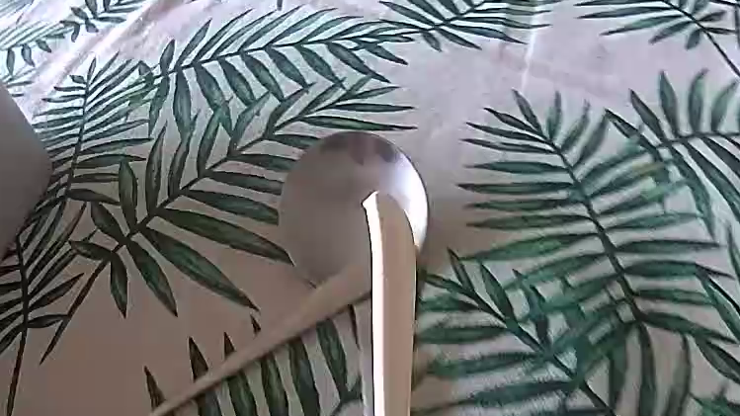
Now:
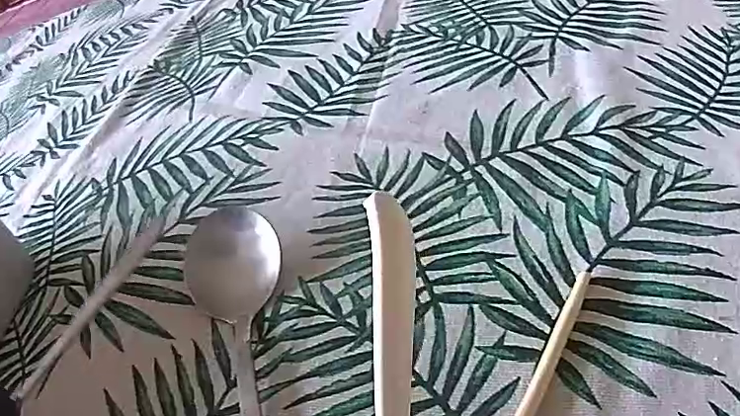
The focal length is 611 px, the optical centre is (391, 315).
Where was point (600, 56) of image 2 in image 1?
out of view
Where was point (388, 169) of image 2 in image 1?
[562, 121]
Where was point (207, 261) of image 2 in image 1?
[320, 204]
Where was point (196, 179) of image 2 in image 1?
[288, 82]
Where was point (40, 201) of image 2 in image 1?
[67, 82]
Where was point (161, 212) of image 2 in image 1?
[238, 120]
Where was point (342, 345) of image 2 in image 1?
[515, 364]
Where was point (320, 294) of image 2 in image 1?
[481, 282]
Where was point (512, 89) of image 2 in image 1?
[700, 55]
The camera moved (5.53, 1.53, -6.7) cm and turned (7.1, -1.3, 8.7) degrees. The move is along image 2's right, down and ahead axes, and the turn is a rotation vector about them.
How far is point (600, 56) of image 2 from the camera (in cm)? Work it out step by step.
Same point in image 1: out of view, so can't triangulate
Estimated depth ≈ 29.0 cm
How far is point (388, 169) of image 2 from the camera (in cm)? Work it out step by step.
Same point in image 1: (562, 121)
Lens distortion: too large to triangulate
Estimated depth ≈ 26.8 cm
